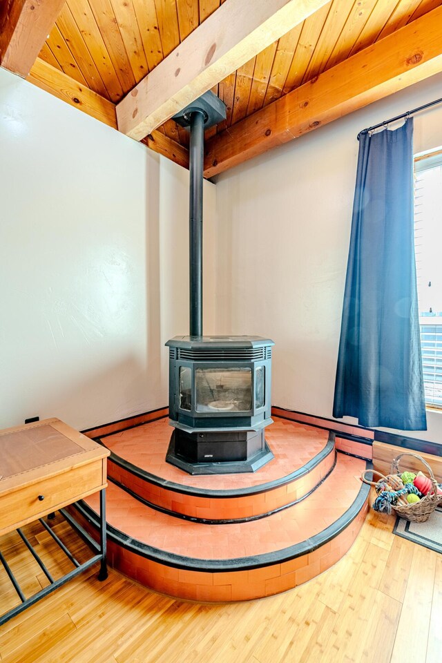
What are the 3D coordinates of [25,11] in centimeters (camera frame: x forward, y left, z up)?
(138, 95, 155)

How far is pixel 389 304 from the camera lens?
200 cm

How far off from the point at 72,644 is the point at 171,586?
396 mm

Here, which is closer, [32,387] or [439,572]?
[439,572]

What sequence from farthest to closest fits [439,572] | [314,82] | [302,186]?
[302,186] → [314,82] → [439,572]

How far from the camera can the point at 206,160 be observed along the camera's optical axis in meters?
2.93

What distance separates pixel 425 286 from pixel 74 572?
2627 millimetres

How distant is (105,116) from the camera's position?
7.52 feet

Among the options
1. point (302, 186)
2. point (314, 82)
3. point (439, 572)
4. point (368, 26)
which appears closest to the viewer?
point (439, 572)

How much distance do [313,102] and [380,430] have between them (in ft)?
8.26

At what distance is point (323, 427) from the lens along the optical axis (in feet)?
8.01

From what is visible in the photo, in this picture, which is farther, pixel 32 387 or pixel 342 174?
pixel 342 174

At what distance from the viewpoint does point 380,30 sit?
5.75 ft

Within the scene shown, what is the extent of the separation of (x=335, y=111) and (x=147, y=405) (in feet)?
9.13

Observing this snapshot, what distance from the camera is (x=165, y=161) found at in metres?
2.68

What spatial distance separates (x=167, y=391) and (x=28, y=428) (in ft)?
4.29

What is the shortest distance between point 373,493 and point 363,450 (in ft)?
1.04

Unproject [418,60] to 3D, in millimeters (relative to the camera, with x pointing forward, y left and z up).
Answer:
(1679, -1162, 1598)

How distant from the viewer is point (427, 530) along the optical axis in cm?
167

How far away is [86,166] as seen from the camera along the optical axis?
2.14 meters

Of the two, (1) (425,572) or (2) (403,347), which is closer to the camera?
(1) (425,572)

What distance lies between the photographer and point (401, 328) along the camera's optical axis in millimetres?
1964

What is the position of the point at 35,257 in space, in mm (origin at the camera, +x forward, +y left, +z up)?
(1896, 1235, 490)
